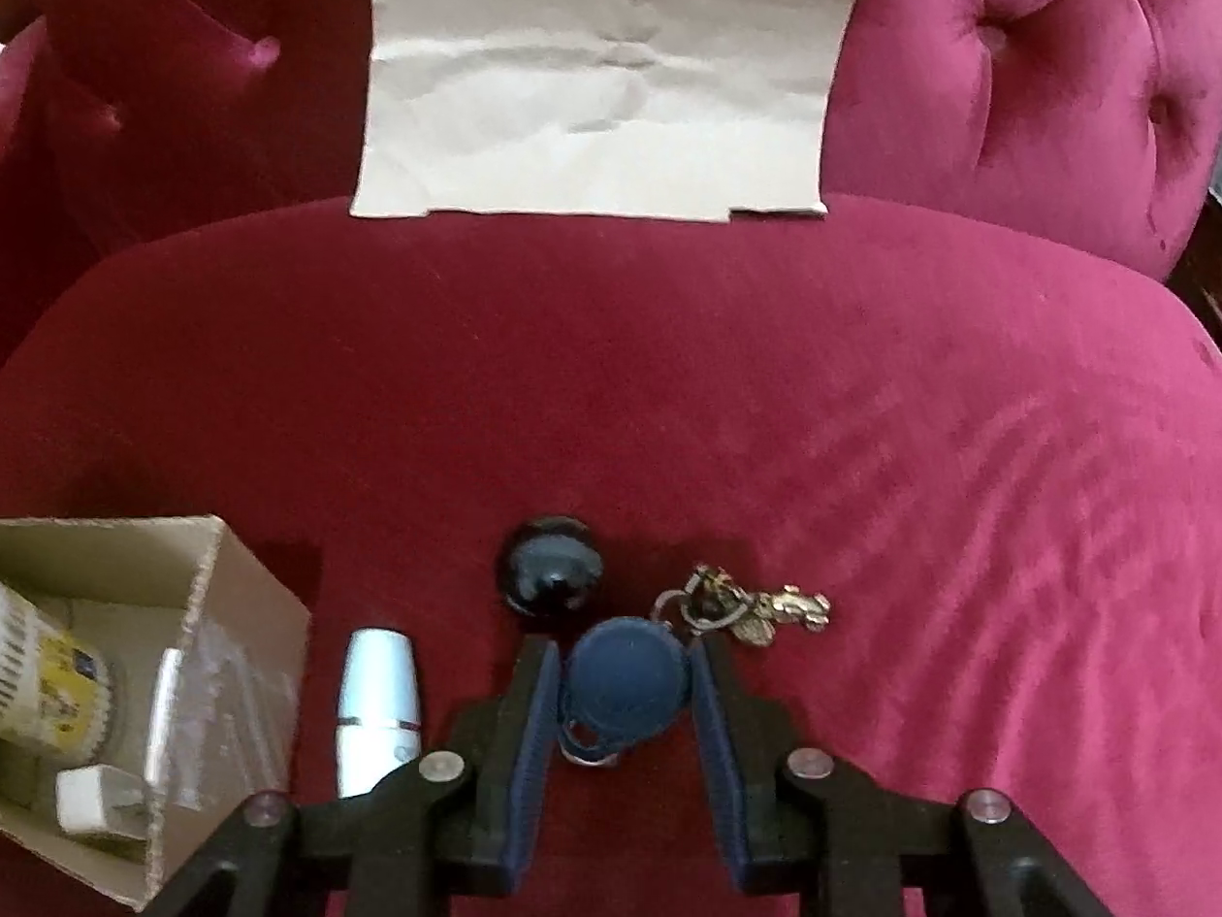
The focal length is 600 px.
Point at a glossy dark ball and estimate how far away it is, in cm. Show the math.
Pixel: (547, 567)
Edges: (498, 591), (596, 547)
Size in the image = √((596 − 498)² + (591 − 547)²) = 107 px
Actual size ≈ 3.2 cm
Distance = focal length × actual size / size in the image = 600 × 3.2 / 107 = 17.9 cm
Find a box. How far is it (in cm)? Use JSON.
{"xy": [202, 637], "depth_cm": 13.0}
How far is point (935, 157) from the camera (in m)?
0.33
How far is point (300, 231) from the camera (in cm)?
34.1
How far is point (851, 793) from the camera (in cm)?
7.0
